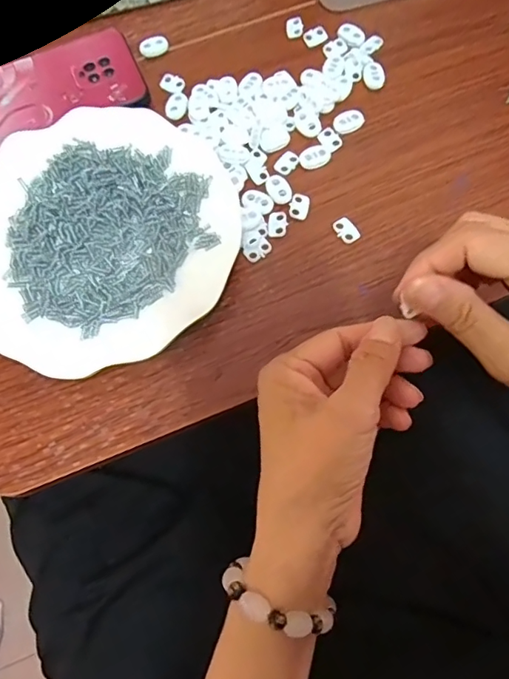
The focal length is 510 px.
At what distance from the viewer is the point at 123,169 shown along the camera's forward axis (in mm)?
347

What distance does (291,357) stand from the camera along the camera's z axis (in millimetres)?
260

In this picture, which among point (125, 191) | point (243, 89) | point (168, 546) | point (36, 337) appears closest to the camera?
point (36, 337)

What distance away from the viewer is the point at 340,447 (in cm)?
21.7

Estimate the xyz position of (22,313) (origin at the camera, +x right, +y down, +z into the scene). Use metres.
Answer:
(-0.145, -0.016, 0.317)

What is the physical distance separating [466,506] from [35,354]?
32.8cm

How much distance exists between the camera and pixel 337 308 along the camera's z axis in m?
0.329

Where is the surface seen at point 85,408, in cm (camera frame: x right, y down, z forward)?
(-10.4, 4.3, 31.2)

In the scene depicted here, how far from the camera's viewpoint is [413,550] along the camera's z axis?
1.262 ft

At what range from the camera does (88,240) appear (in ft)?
1.106

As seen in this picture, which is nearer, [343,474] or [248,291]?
[343,474]

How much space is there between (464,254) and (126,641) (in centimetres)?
36.0

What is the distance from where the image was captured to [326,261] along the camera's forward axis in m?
0.339

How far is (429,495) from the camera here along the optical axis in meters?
0.393

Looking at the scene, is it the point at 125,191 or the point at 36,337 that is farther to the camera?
the point at 125,191

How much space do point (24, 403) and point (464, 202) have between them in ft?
1.051

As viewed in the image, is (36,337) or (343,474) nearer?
(343,474)

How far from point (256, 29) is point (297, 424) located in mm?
338

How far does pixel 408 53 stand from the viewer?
15.46 inches

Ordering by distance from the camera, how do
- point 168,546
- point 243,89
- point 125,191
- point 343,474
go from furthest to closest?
1. point 168,546
2. point 243,89
3. point 125,191
4. point 343,474

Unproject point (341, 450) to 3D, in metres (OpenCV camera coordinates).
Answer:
(0.037, 0.047, 0.216)

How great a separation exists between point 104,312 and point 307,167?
0.173 meters

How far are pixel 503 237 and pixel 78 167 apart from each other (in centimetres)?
27.3
